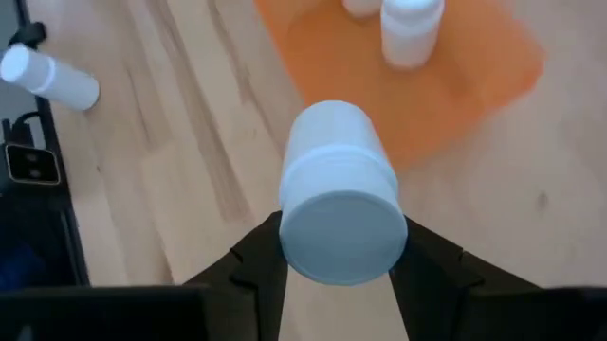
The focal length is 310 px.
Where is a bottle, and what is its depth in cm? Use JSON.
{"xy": [412, 17], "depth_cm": 18.7}
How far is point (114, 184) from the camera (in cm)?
31.3
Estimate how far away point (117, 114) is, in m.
0.328
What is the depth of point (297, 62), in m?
0.275
